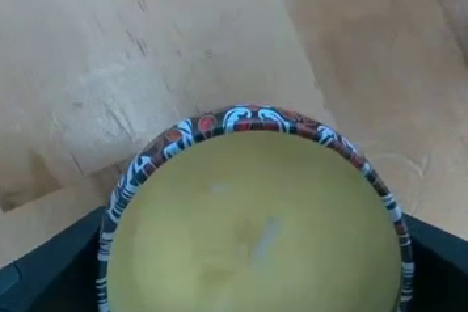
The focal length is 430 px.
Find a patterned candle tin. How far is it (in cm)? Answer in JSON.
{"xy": [254, 270], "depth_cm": 8.8}
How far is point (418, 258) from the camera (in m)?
0.082
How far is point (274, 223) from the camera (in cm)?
8.6
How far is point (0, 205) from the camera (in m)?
0.111
